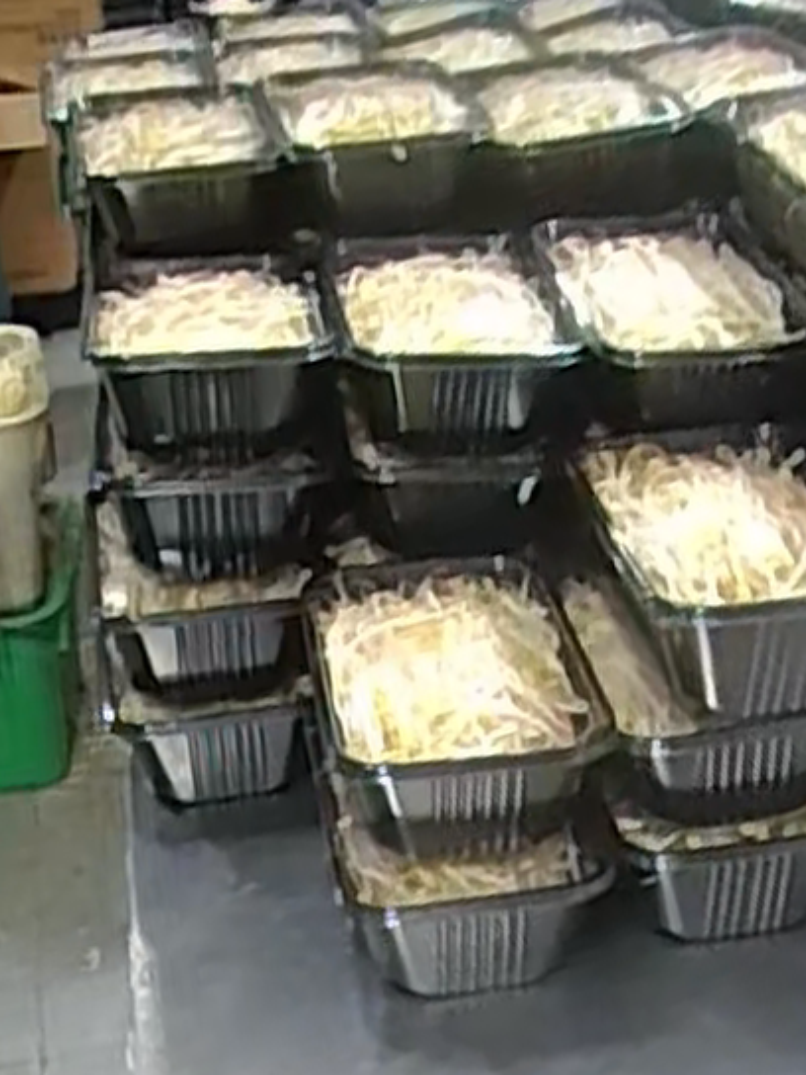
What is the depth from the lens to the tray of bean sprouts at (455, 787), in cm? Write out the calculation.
Edges: (315, 712), (612, 714)
Real span parallel to the image plane ≈ 13.8 cm
Span in the image = √((612 - 315)² + (714 - 712)²) = 297 px
Focal length ≈ 1540 px
Depth = focal length × real span / span in the image = 1540 × 13.8 / 297 = 71.6 cm
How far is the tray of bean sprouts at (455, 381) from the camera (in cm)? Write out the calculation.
Edges: (340, 346), (584, 346)
Real span parallel to the image plane ≈ 13.0 cm
Span in the image = 584 - 340 = 244 px
Depth = focal length × real span / span in the image = 1540 × 13.0 / 244 = 82.0 cm
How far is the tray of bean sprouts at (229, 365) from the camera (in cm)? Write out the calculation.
Edges: (83, 352), (334, 352)
Real span parallel to the image plane ≈ 13.4 cm
Span in the image = 334 - 83 = 251 px
Depth = focal length × real span / span in the image = 1540 × 13.4 / 251 = 82.2 cm
